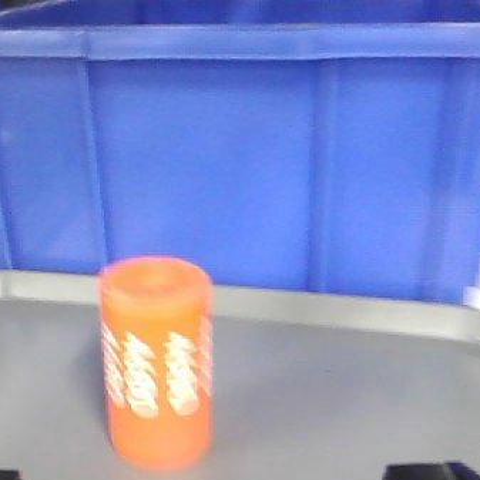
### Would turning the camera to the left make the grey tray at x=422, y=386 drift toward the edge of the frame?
Yes.

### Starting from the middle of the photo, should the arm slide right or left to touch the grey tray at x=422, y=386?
Right.

